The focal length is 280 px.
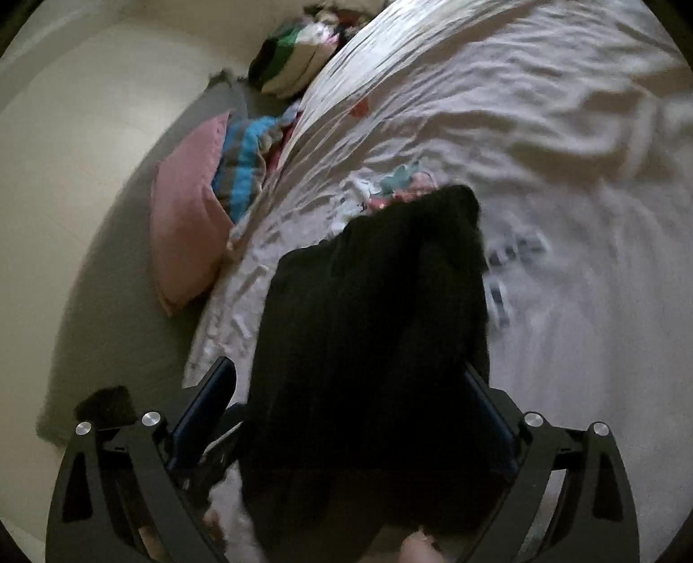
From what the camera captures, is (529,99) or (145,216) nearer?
(529,99)

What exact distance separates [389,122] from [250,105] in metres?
1.449

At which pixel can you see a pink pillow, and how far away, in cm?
(188, 233), 68.0 cm

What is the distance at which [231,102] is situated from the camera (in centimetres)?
124.9

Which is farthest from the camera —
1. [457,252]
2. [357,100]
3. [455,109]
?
[357,100]

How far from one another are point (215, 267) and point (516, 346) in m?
0.794

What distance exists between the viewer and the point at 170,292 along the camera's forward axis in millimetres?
800

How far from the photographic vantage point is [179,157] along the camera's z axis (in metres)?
0.800

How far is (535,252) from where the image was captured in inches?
4.87

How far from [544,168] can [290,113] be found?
114.3 cm

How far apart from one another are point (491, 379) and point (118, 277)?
111.2 cm

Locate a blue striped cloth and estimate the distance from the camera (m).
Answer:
(245,166), 0.731 m

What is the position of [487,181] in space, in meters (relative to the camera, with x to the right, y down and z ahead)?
(0.096, -0.068, 0.162)

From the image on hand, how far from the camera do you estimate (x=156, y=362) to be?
74.9 cm

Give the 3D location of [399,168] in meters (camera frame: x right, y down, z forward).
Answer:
(0.052, -0.112, 0.253)

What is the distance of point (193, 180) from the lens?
2.290ft

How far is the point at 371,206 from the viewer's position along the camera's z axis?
27.4 cm

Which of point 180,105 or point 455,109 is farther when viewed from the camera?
point 180,105

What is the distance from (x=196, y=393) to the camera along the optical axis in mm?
82
